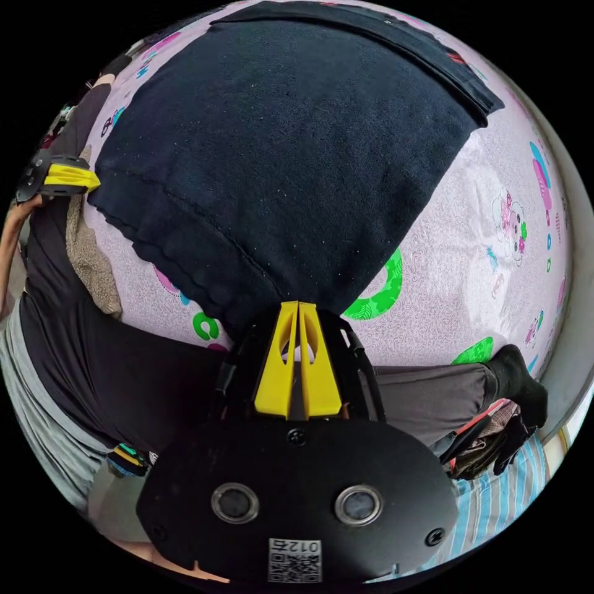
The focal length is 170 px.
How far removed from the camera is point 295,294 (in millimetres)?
370

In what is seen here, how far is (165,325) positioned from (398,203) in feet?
2.143

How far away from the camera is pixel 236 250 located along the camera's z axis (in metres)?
0.339

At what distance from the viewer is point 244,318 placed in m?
0.393

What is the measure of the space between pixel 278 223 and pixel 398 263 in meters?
0.271

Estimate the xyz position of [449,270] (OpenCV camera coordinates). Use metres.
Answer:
(0.394, -0.087, 0.333)

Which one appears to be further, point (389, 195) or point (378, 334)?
point (378, 334)

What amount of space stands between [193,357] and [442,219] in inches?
26.05

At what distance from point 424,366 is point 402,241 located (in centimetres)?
38.1

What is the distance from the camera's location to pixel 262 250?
0.338 meters

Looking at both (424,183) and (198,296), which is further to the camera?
(198,296)

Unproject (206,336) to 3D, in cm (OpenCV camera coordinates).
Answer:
(-23.6, 8.6, 43.8)

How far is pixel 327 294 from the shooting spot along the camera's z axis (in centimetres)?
36.6

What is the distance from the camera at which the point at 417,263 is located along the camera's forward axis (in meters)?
0.336

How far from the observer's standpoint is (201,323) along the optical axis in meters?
0.426

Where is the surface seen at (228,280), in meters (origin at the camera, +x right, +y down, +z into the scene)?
(-0.144, -0.053, 0.366)

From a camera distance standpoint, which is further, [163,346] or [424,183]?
[163,346]

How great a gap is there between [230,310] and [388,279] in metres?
0.368

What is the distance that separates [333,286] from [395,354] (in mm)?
265

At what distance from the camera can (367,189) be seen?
259 millimetres

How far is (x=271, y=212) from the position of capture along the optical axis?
0.300 m
